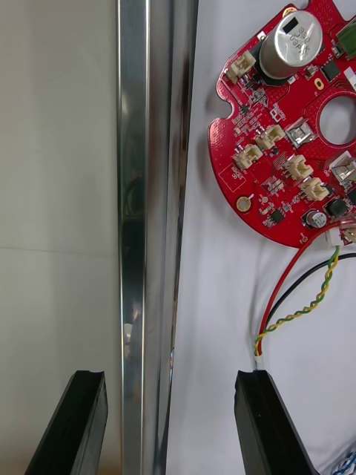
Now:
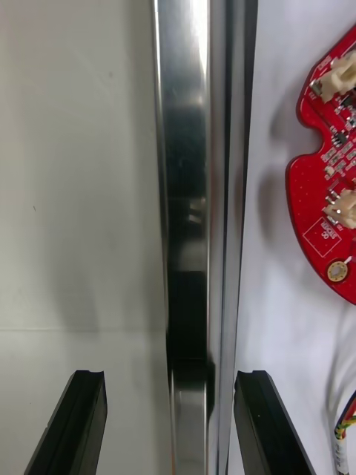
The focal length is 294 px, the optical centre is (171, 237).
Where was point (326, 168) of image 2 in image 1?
[235, 129]
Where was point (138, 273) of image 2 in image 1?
[109, 207]
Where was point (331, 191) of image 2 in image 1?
[238, 145]
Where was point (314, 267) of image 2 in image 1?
[227, 200]
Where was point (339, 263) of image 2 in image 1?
[244, 197]
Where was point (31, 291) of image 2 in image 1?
[28, 217]
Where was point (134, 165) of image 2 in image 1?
[111, 124]
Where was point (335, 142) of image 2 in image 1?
[241, 111]
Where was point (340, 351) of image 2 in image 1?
[259, 282]
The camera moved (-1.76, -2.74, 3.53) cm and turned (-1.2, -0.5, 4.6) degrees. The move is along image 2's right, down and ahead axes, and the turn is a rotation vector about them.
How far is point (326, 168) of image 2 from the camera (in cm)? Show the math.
In image 1: (235, 129)
Lens distortion: small
With the camera's turn undone = (235, 129) rotated by (1.2, 0.5, -4.6) degrees = (229, 117)
Disparity in x = 229 − 326 = -97 px
Pixels from centre = 229 − 171 = 58 px
Depth = (focal length × move right − pixels from centre × move ahead) ÷ disparity = (294 × (-1.76) − 58 × 3.53) ÷ (-97) = (-517.44 − 204.74) ÷ (-97) = -722.18 ÷ (-97) = 7.4 cm
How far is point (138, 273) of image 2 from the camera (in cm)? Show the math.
In image 1: (109, 207)
Lens distortion: small
With the camera's turn undone = (109, 207) rotated by (1.2, 0.5, -4.6) degrees = (109, 206)
Disparity in y = 206 − 273 = -67 px
Pixels from centre = 206 − 237 = -31 px
Depth = (focal length × move down − pixels from centre × move ahead) ÷ disparity = (294 × (-2.74) − (-31) × 3.53) ÷ (-67) = (-805.56 − (-109.43)) ÷ (-67) = -696.13 ÷ (-67) = 10.4 cm
